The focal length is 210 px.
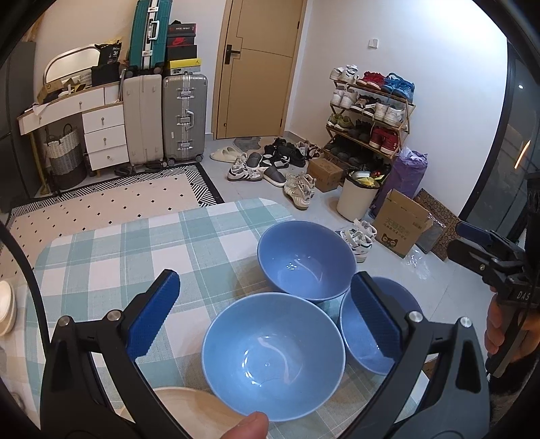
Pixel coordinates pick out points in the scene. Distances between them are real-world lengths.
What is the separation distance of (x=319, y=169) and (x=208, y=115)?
167.3 centimetres

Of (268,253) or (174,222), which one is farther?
(174,222)

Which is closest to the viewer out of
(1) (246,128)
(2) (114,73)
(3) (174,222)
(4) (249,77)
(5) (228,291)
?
(5) (228,291)

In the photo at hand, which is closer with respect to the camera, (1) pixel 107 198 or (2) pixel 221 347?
(2) pixel 221 347

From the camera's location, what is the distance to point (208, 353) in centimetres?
23.6

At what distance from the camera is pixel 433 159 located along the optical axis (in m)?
1.517

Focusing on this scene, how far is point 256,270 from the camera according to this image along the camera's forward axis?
19.26 inches

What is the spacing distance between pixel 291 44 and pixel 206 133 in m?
1.894

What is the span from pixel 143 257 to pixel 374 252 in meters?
1.556

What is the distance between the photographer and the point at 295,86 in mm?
2841

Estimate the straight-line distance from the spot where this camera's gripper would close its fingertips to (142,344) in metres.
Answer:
0.087

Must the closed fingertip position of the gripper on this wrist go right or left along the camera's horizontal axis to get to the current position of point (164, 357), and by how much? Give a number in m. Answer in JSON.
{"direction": "left", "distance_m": 0.181}

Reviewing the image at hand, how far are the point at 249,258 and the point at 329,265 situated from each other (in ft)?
0.652

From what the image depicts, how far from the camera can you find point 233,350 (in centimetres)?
29.7

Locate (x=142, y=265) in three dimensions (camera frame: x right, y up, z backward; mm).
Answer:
(-299, -129, -430)

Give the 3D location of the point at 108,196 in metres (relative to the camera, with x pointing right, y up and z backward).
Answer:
(-1.383, 0.144, -1.443)

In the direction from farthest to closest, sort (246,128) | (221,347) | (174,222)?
1. (246,128)
2. (174,222)
3. (221,347)

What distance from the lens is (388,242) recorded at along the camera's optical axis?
149.6cm

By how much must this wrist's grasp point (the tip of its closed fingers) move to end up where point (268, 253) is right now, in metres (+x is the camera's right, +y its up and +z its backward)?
(0.008, -0.053, -0.317)

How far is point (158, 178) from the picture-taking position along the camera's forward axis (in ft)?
5.850

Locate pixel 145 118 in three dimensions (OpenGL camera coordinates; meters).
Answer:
(-1.127, 0.895, -1.582)

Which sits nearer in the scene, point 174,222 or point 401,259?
point 174,222

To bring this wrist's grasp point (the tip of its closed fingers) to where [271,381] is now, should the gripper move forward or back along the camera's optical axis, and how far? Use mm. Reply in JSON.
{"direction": "forward", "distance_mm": 134}

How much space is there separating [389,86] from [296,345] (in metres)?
2.116

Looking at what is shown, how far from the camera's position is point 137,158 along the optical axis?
1769mm

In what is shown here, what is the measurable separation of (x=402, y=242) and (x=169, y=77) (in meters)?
2.517

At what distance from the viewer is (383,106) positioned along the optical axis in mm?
1532
